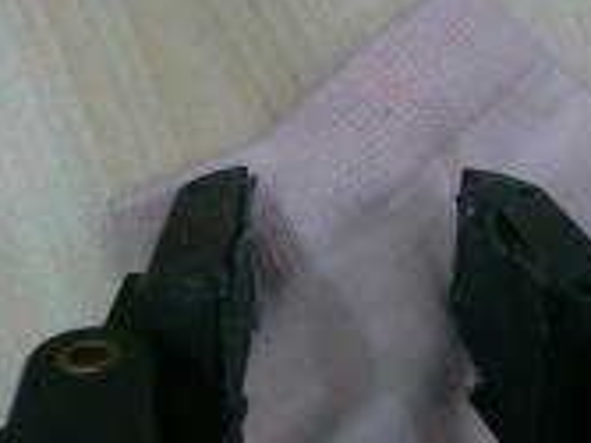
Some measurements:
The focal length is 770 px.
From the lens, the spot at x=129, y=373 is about 2.6 inches away.
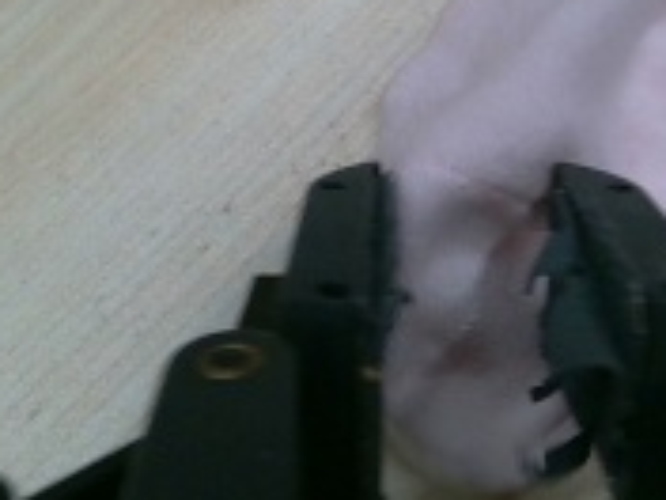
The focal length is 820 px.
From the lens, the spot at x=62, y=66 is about 5.3 inches away.
